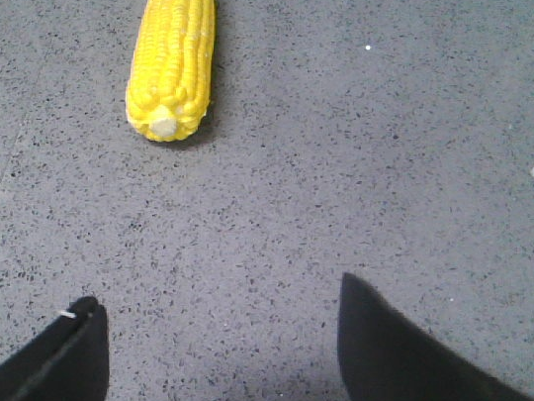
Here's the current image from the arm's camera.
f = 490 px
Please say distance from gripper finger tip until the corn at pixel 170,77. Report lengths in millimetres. Approximately 180mm.
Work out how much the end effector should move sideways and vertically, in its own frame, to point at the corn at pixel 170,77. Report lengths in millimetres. 29mm to the left; 38mm up.
